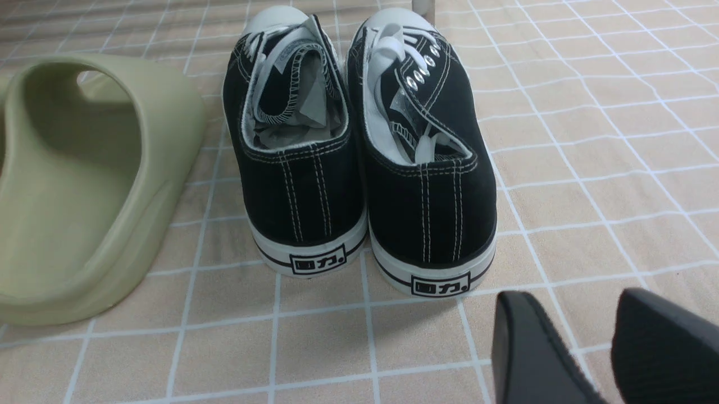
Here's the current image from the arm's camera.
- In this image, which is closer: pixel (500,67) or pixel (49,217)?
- Pixel (49,217).
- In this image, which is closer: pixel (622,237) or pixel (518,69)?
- Pixel (622,237).
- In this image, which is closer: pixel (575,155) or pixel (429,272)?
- Pixel (429,272).
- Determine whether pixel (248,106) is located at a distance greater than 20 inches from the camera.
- No.
